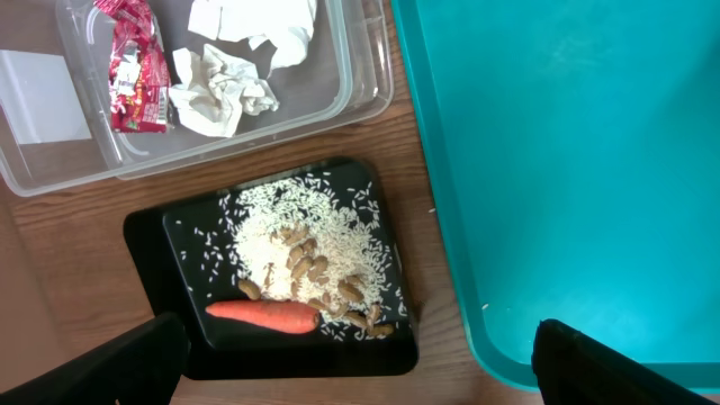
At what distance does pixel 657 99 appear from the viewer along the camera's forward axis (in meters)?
0.233

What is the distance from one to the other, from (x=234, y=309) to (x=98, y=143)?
0.223m

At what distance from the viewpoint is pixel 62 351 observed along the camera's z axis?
520 millimetres

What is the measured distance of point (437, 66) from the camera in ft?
0.888

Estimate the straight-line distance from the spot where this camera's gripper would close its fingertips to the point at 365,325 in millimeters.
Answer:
254

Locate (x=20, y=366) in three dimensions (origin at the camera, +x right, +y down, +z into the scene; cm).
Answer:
(-52.5, 25.1, 55.9)

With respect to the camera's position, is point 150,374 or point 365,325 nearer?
point 150,374

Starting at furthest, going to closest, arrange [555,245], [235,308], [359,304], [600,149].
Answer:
[235,308] → [359,304] → [555,245] → [600,149]

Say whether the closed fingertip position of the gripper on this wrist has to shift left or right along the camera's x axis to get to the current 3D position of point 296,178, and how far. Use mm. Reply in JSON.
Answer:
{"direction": "left", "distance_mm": 57}

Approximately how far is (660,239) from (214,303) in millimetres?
404

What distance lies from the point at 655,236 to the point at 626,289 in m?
0.044

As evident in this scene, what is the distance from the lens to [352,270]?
0.328 metres

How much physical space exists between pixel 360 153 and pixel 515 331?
195mm

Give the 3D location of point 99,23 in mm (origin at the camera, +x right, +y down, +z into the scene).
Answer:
(-254, -175, 351)

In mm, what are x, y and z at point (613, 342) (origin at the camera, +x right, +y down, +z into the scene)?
(193, 106, 277)

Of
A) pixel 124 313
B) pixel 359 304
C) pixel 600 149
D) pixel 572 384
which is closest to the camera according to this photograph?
pixel 572 384

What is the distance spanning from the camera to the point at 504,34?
9.91 inches

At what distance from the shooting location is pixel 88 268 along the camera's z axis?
460 millimetres

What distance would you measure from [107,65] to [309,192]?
0.242m

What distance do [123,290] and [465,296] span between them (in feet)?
1.346

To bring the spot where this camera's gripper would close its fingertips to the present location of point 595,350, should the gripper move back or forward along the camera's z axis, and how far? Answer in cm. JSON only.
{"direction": "back", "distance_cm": 2.1}

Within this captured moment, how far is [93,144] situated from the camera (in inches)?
14.66

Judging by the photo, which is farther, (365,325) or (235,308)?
(235,308)

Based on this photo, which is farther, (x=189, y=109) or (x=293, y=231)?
(x=293, y=231)

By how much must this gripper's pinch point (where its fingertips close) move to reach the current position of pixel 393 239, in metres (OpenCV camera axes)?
(0.027, -0.005, 0.205)

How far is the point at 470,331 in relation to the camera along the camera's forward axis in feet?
0.970

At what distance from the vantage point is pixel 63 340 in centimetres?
51.4
